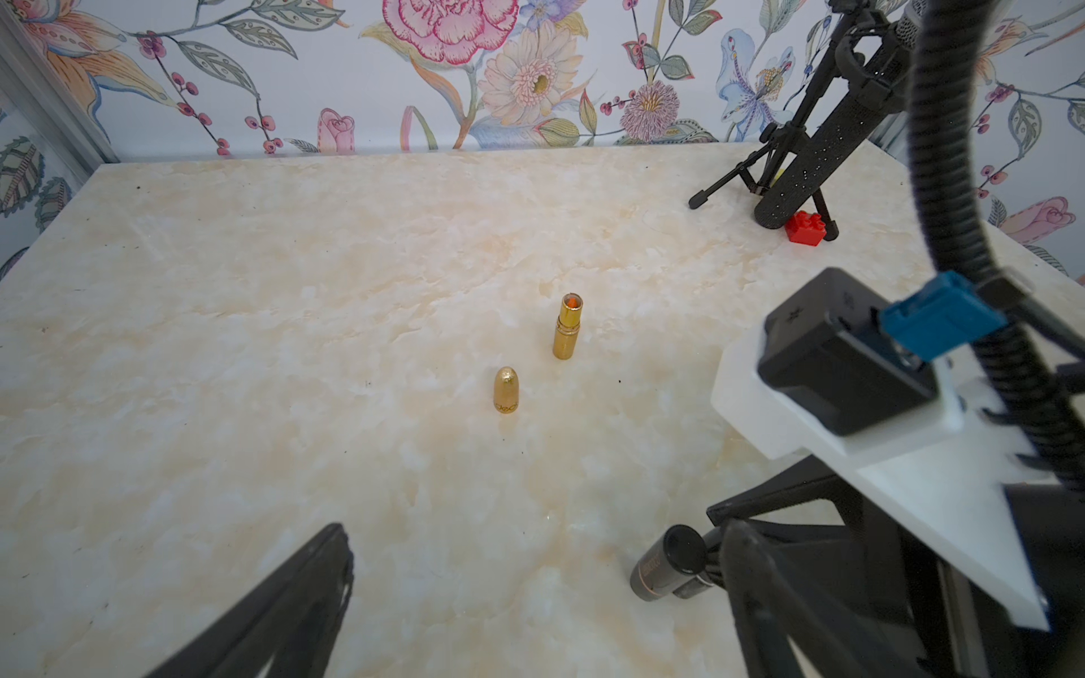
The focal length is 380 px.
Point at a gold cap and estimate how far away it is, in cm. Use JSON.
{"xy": [505, 390], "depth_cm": 27.2}
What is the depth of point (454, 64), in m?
0.483
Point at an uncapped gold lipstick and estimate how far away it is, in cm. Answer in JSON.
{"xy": [568, 327], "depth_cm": 29.6}
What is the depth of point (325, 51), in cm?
44.3
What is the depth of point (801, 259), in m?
0.437
